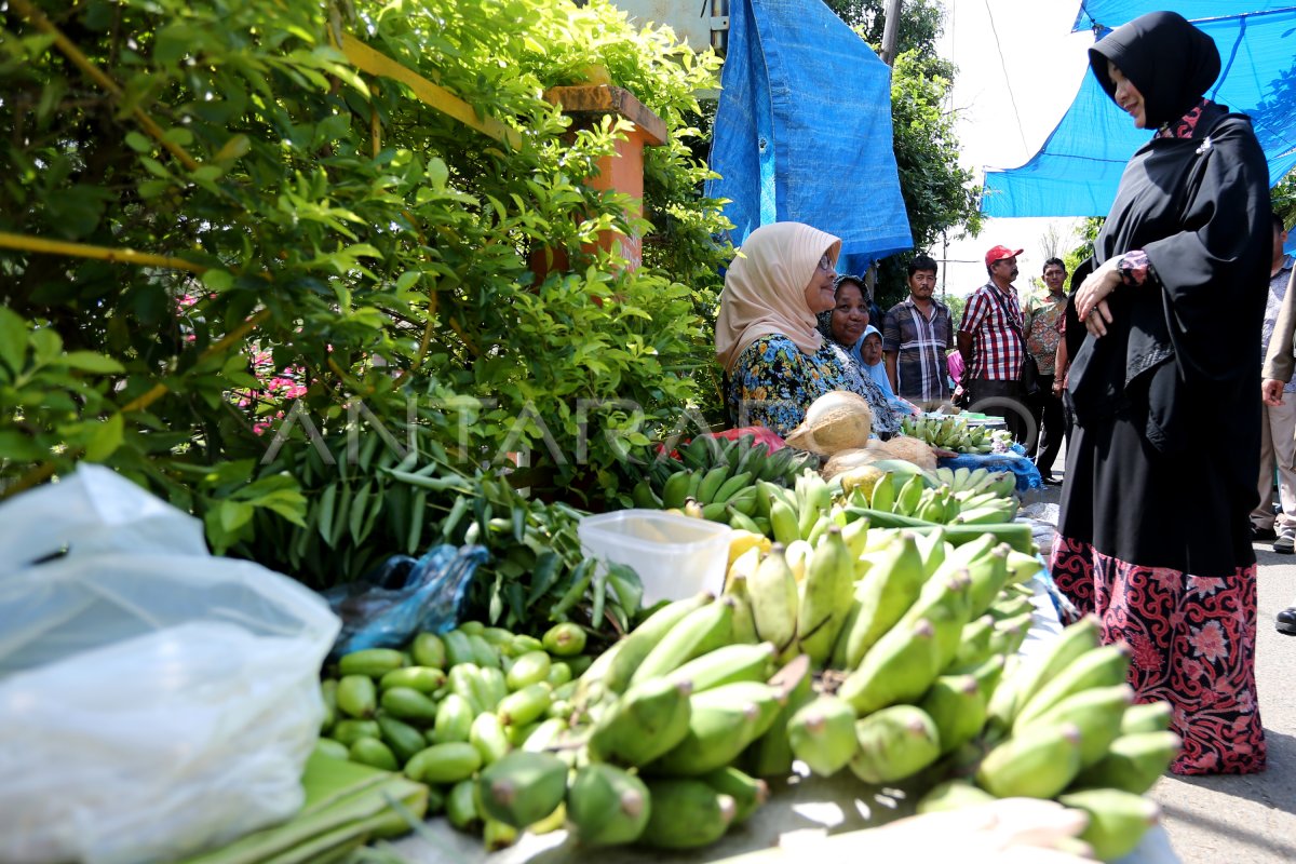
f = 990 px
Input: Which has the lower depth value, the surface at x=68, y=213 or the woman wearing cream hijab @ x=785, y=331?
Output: the surface at x=68, y=213
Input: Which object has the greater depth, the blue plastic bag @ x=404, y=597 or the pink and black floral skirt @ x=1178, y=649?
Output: the pink and black floral skirt
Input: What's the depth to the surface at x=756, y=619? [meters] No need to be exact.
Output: 1.4 m
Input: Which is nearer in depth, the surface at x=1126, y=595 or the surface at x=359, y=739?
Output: the surface at x=359, y=739
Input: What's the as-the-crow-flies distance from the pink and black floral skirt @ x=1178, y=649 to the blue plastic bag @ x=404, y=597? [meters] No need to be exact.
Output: 2.0 m
